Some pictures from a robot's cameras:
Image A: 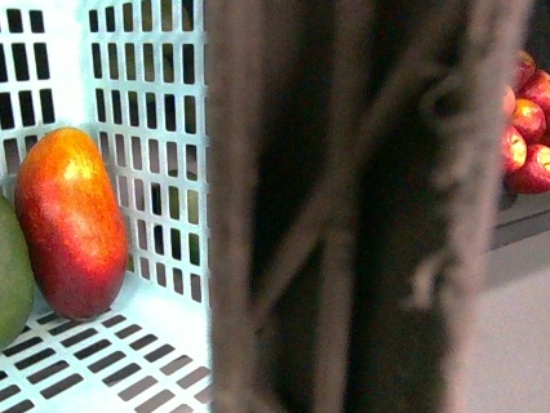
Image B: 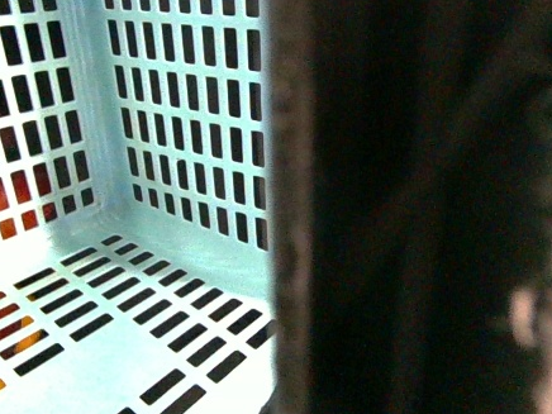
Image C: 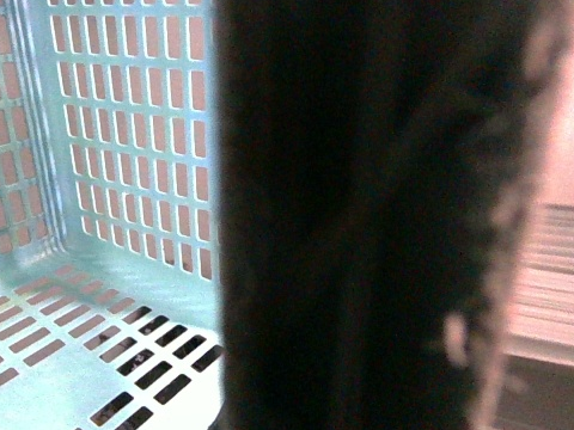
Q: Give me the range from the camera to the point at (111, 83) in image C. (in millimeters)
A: 275 mm
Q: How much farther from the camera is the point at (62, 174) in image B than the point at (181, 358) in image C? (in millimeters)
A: 60 mm
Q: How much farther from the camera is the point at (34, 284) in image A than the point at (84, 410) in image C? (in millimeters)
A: 54 mm
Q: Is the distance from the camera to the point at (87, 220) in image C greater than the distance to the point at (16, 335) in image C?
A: Yes
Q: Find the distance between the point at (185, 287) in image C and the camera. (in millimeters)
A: 302 mm
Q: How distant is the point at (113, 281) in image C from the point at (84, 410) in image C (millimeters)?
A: 100 mm
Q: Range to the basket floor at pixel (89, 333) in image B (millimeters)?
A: 276 mm
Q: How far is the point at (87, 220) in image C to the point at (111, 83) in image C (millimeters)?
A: 105 mm
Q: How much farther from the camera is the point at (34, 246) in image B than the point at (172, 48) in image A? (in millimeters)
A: 55 mm
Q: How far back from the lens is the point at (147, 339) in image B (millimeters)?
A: 271 mm
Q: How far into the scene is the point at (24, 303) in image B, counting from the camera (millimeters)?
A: 295 mm
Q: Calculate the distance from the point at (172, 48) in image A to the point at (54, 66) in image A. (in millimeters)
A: 91 mm
